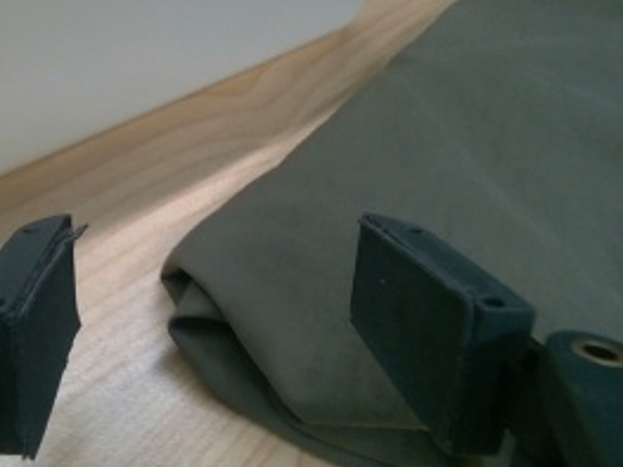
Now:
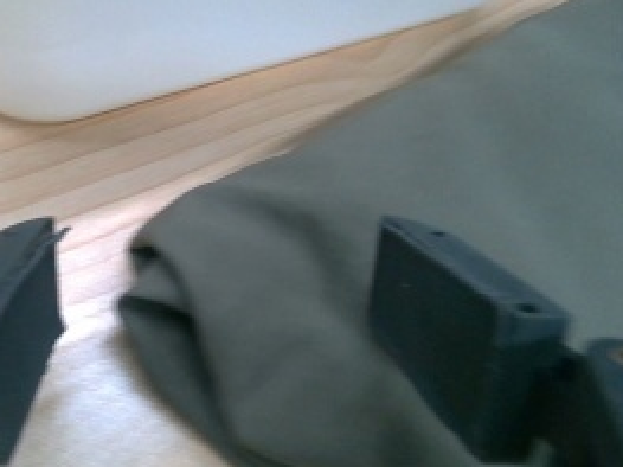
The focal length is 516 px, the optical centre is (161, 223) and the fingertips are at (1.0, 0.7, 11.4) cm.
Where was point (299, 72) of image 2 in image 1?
[169, 118]
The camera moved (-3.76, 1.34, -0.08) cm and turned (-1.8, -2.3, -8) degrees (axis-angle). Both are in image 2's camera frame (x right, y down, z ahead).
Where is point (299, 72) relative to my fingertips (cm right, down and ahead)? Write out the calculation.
Match in image 1: (169, 118)
Lens distortion: small
With the camera's turn undone = (169, 118) rotated by (1.8, 2.3, 8) degrees = (206, 104)
Shift in x = 206 - 299 = -93 px
Pixels from centre = 206 - 161 = 45 px
Depth = (focal length × move right - pixels from centre × move ahead) / shift = (516 × (-3.76) - 45 × (-0.08)) / (-93) = (-1940.16 - (-3.6)) / (-93) = -1936.56 / (-93) = 20.8 cm
Right of the camera = (x - centre x) × depth / focal length = (299 - 161) × 20.8 / 516 = 5.6 cm
Down from the camera = (y - centre y) × depth / focal length = (72 - 223) × 20.8 / 516 = -6.1 cm
From the fingertips = (right, down, depth) - fingertips = (5.6, -6.1, 20.8) - (1.0, 0.7, 11.4) = (4.6, -6.8, 9.4) cm
If I closed now, would that point be between the fingertips? no
